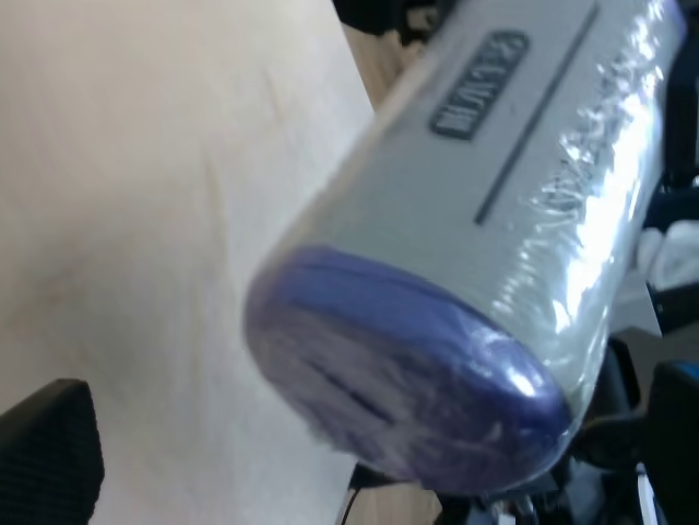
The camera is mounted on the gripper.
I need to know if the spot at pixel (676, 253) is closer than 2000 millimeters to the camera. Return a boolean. True
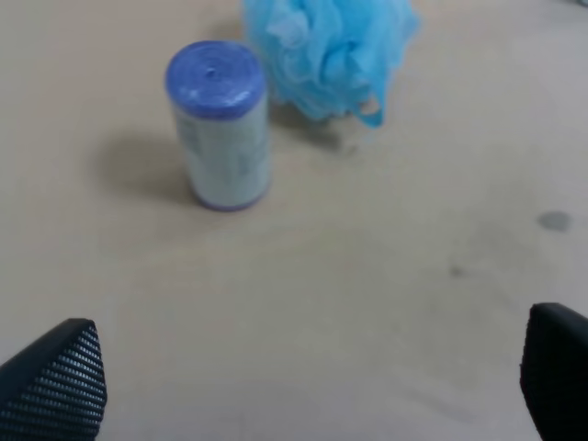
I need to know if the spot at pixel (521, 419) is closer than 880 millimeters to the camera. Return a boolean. True
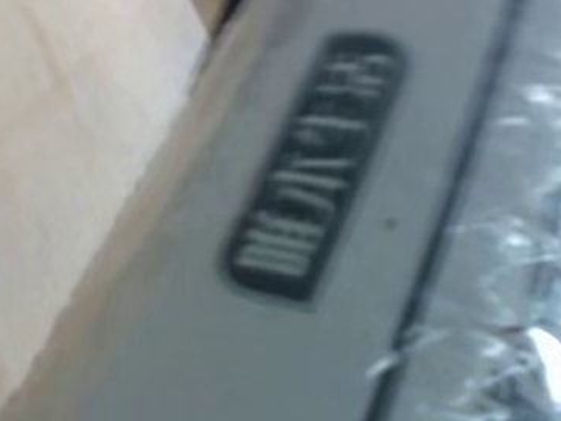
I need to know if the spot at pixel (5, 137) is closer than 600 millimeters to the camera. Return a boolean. True
